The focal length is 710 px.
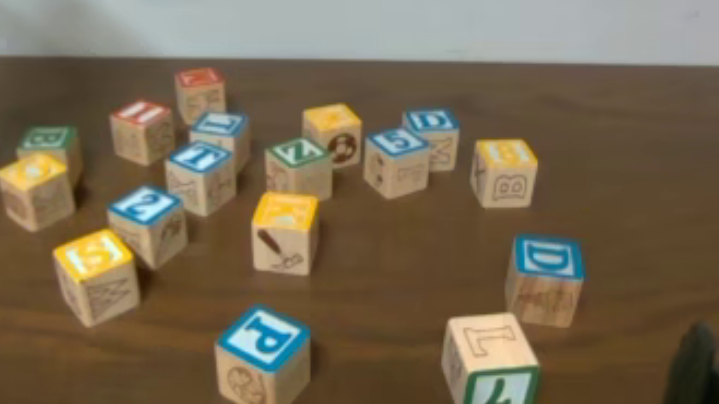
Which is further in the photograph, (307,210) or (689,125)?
(689,125)

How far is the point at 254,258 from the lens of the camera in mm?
369

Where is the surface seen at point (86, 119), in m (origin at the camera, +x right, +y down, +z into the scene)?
(-0.202, -0.061, 0.507)

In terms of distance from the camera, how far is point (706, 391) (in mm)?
91

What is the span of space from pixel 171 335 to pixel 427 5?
37.3 cm

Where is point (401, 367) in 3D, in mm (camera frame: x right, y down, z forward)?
(18, 74, 323)

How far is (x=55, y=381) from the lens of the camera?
0.999 ft

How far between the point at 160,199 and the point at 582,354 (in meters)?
0.221

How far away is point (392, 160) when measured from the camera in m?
0.421

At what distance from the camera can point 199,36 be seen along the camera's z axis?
59.8 cm

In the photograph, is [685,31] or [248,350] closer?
[248,350]

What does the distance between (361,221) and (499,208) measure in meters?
0.084

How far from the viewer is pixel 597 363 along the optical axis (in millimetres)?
331

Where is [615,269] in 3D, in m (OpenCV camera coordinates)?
(0.135, 0.036, 0.389)

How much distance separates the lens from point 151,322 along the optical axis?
33.8 centimetres

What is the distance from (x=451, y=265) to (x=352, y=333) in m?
0.075

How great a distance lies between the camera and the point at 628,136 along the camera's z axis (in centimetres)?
51.4

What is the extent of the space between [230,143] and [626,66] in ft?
1.215

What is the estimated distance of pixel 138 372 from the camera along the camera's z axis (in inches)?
12.28

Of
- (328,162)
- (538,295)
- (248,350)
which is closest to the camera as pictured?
(248,350)

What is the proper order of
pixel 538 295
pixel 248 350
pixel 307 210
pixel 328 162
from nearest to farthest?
1. pixel 248 350
2. pixel 538 295
3. pixel 307 210
4. pixel 328 162

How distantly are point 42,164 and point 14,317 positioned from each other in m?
0.097

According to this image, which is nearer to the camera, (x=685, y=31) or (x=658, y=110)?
(x=658, y=110)
